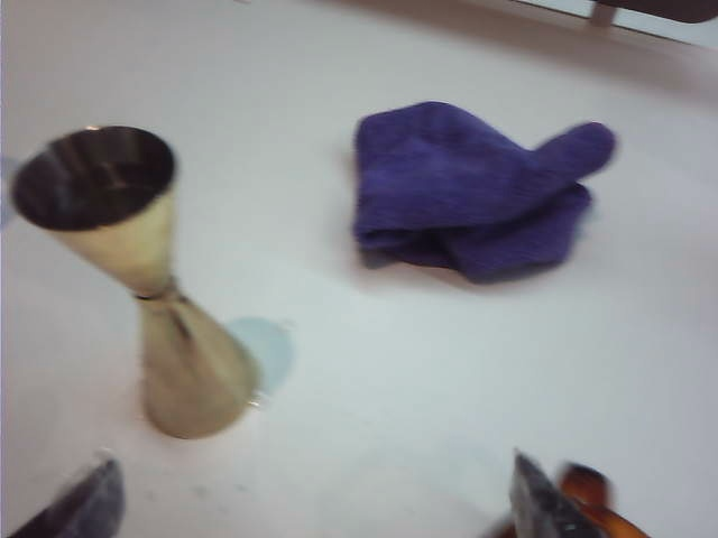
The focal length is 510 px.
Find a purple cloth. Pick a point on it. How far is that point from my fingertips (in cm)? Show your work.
Where the fingertips would meet: at (317, 465), depth ~ 9.6 cm
Purple cloth: at (454, 196), depth ~ 26.1 cm
Ahead = object depth - fingertip depth = 26.1 - 9.6 = 16.5 cm
Right of the fingertips ~ 5.5 cm
Down from the fingertips ~ -7.3 cm
Total distance = sqrt(ahead**2 + right**2 + down**2) = sqrt(16.5**2 + 5.5**2 + (-7.3)**2) = 18.9 cm
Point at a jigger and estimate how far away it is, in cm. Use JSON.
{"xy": [95, 189], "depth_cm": 15.2}
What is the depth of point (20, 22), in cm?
47.1
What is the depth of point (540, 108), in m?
0.400
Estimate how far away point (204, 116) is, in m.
0.380
